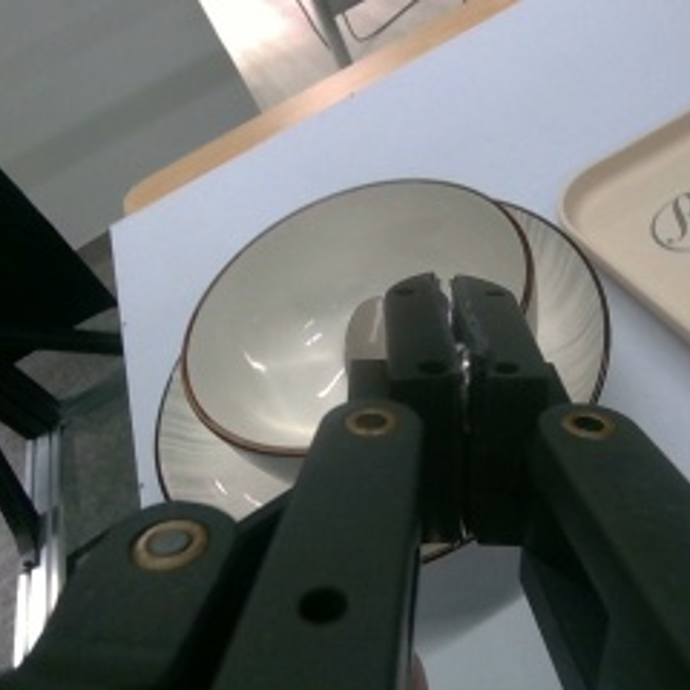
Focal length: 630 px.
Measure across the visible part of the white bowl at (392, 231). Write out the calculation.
Actual size ≈ 11.6 cm
Edge pixels: (193, 403), (491, 202)
Size in pixels = √((491 - 193)² + (403 - 202)²) = 359 px
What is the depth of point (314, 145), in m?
0.429
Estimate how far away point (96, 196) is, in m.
1.700
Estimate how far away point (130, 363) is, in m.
0.337
